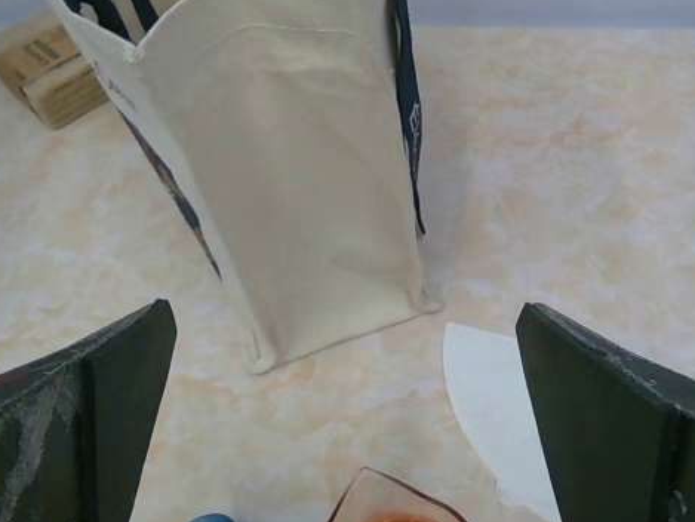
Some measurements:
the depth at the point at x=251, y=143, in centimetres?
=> 31.1 centimetres
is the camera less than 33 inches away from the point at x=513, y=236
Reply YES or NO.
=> YES
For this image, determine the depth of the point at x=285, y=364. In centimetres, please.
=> 41.8 centimetres
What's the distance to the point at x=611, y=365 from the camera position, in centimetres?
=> 10.0 centimetres
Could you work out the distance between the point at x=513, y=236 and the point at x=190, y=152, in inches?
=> 11.3 inches
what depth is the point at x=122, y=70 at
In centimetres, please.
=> 23.3 centimetres
